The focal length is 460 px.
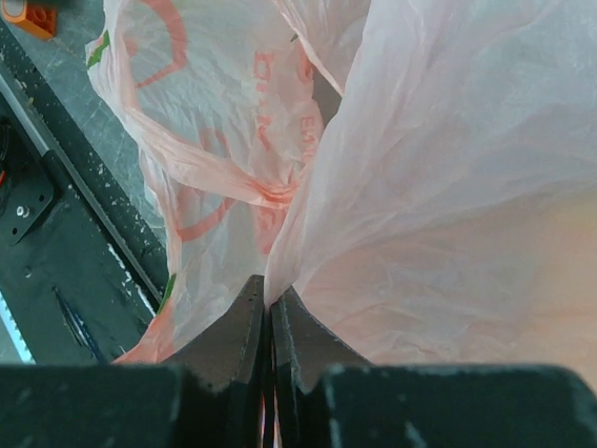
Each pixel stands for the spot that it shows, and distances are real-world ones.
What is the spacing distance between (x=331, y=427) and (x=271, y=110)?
0.21 m

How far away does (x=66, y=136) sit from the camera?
0.40 meters

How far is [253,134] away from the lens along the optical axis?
0.23 metres

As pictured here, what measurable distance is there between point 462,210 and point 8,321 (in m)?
0.38

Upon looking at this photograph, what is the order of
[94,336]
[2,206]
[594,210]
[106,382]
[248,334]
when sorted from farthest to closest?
[2,206] > [94,336] > [594,210] > [248,334] > [106,382]

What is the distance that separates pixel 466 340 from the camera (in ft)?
0.70

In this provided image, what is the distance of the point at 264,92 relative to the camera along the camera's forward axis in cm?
22.4

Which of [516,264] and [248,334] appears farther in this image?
[516,264]

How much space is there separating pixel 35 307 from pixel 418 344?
1.030 ft

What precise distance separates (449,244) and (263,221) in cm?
10.1

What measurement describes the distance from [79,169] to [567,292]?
0.36 meters

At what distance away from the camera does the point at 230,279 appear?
0.25m

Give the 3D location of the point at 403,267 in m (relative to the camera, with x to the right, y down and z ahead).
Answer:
(0.048, 0.020, 0.211)

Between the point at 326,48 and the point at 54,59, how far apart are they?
33.6cm

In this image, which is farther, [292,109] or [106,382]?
[292,109]

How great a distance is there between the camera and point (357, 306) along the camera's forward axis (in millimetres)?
209

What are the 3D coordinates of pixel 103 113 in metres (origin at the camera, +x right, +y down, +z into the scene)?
(-0.167, -0.095, 0.380)

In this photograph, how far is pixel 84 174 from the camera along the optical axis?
0.38m

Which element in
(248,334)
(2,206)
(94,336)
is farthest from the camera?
(2,206)

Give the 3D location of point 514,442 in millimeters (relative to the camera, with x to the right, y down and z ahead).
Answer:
(14, 14, 30)

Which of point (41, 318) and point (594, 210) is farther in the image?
point (41, 318)

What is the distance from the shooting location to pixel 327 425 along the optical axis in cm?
3.2

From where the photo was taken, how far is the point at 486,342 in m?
0.21
